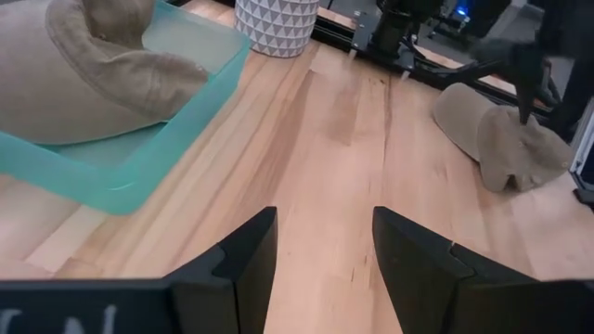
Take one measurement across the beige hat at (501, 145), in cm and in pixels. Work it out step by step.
Actual size ≈ 20.3 cm
Opposite edges: (439, 96), (547, 181)
Size in the image = √((547 - 439)² + (181 - 96)²) = 137 px
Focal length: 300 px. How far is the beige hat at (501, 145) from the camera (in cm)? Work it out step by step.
Depth = focal length · actual size / size in the image = 300 · 20.3 / 137 = 44.5 cm
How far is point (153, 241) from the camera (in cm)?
23.4
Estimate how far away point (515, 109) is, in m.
0.449
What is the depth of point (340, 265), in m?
0.268
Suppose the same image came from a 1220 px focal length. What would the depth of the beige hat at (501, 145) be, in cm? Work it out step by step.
Depth = focal length · actual size / size in the image = 1220 · 20.3 / 137 = 180.8 cm
